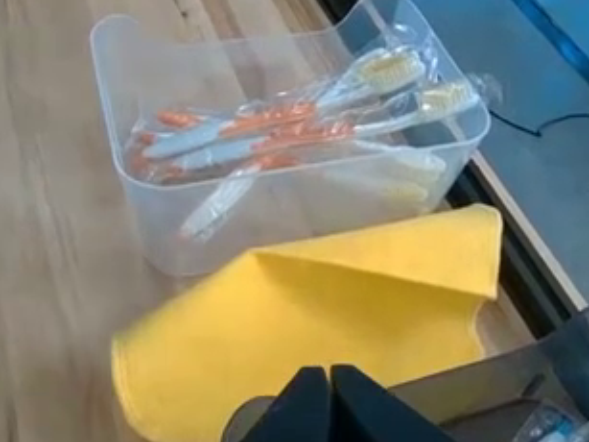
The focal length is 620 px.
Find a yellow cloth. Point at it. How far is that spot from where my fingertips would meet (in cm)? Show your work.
Where the fingertips would meet: at (336, 387), depth ≈ 10.9 cm
Yellow cloth: at (365, 298), depth ≈ 32.8 cm
Ahead = object depth - fingertip depth = 32.8 - 10.9 = 21.9 cm
Right of the fingertips ≈ 3.6 cm
Down from the fingertips ≈ -0.9 cm
Distance = √(ahead² + right² + down²) = √(21.9² + 3.6² + (-0.9)²) = 22.2 cm
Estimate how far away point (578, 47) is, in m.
2.123
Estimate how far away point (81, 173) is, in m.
0.389
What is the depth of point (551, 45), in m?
2.116
